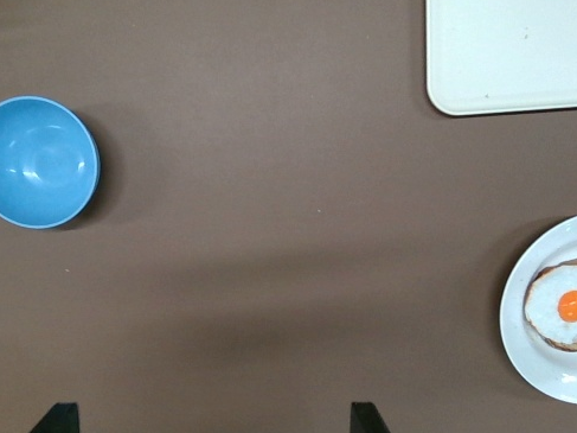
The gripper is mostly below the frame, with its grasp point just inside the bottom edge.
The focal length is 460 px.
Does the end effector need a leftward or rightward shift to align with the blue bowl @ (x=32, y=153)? left
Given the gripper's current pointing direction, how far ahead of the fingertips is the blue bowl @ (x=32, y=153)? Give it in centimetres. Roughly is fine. ~35 cm
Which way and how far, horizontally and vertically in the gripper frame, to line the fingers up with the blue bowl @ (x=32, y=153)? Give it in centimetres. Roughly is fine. left: 23 cm, up: 13 cm
